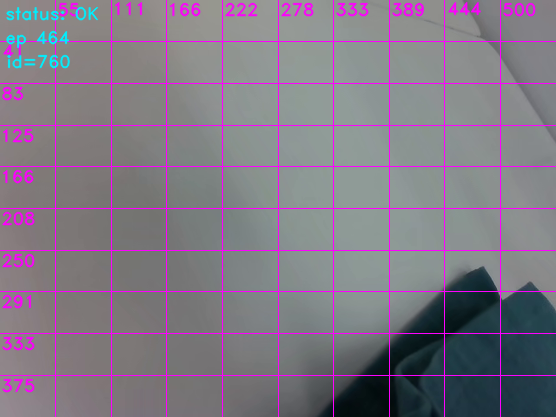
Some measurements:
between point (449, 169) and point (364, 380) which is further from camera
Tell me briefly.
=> Probably point (449, 169).
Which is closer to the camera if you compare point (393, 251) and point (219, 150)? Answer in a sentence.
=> Point (219, 150) sits closer.
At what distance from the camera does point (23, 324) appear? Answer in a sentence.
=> It's roughly 0.170 meters from the lens.
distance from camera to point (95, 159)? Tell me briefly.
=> 0.218 meters from the camera.
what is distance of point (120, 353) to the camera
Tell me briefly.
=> Close to 0.185 meters.
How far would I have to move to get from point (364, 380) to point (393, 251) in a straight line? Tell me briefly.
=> ~0.096 meters
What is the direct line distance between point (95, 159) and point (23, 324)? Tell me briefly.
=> approx 0.075 meters
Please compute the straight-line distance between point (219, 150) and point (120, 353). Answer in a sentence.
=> That's roughly 0.119 meters.
